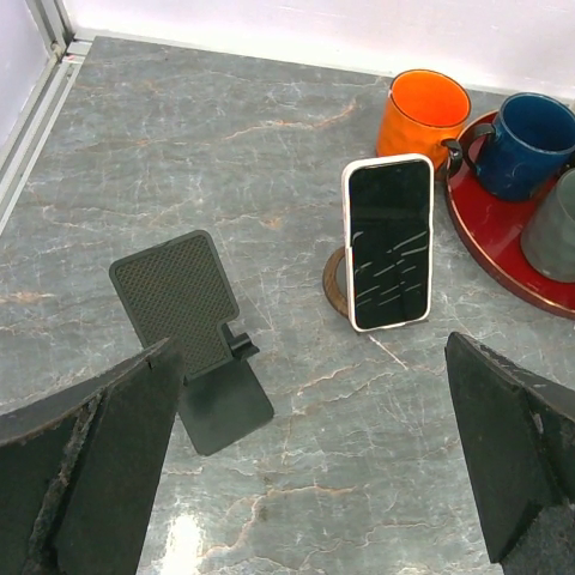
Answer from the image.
1. Would cropping away the left half of the photo leave the orange mug in it?
1) yes
2) no
1
2. To extend this photo's scene beyond the orange mug, continuing away from the gripper, should I add canvas on the left or right edge?
1) right
2) left
1
